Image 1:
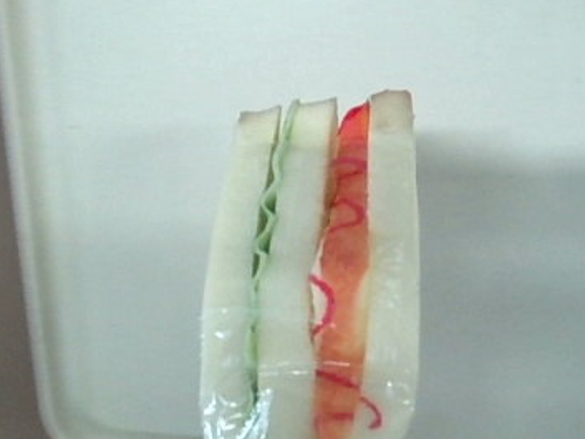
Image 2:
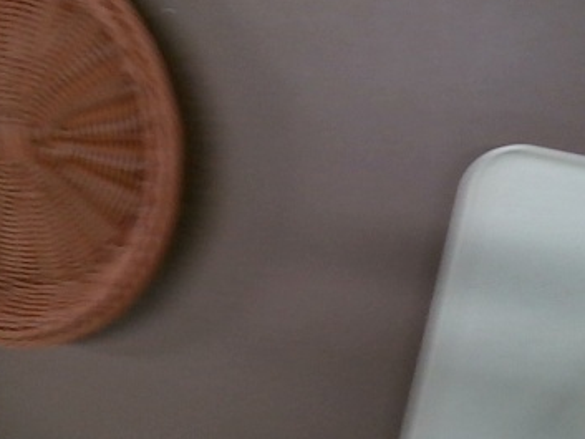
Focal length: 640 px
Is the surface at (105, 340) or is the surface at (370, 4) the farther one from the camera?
Given the surface at (105, 340) and the surface at (370, 4), the farther one from the lens is the surface at (105, 340).
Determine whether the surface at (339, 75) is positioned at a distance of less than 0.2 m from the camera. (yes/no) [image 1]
No.
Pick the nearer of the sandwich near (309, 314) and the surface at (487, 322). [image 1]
Between the sandwich near (309, 314) and the surface at (487, 322), the one more in the foreground is the sandwich near (309, 314).
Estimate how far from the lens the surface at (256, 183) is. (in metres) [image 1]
The distance between the lens and the surface at (256, 183) is 0.139 m.
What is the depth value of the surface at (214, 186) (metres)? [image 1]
From where the picture was taken, the surface at (214, 186) is about 0.279 m away.
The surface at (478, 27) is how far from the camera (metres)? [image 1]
The image puts the surface at (478, 27) at a depth of 0.245 m.
